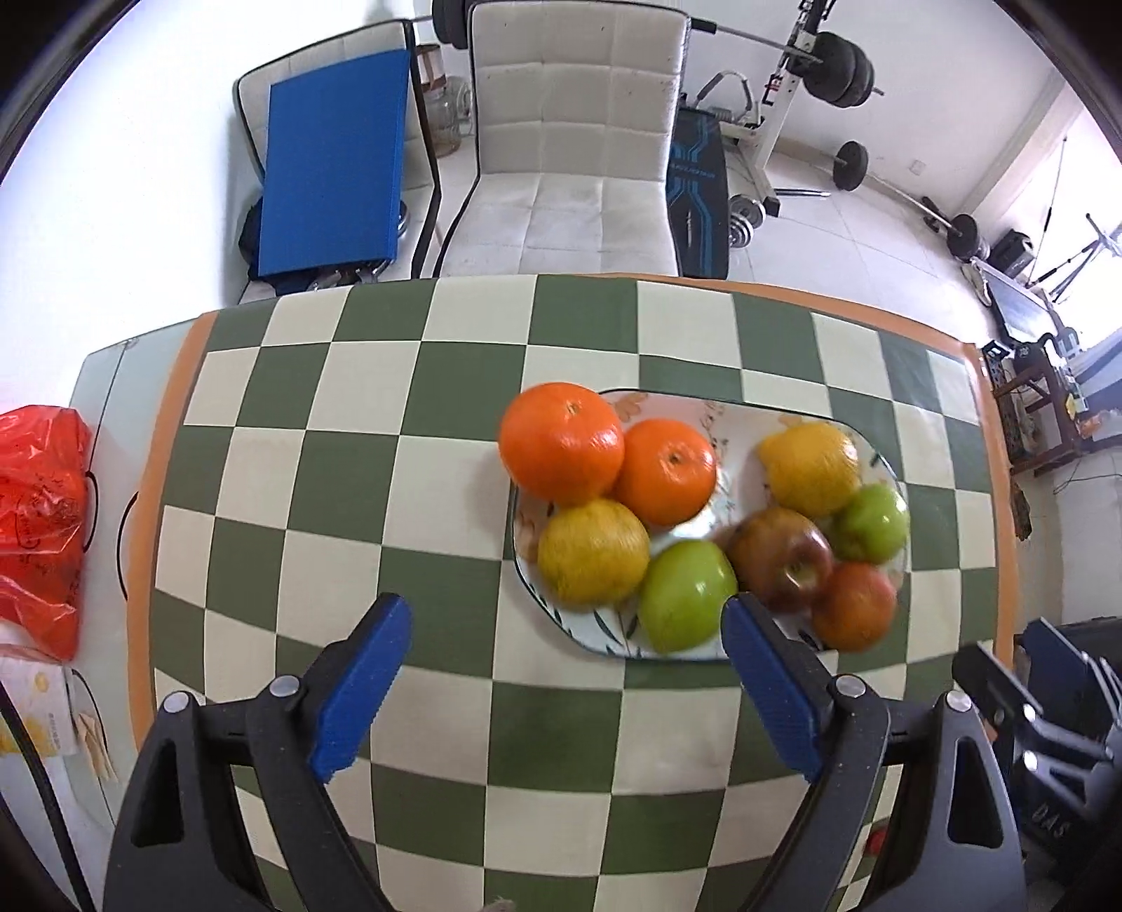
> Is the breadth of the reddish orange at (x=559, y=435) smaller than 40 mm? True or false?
false
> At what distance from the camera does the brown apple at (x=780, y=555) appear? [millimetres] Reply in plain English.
The depth of the brown apple at (x=780, y=555) is 197 mm.
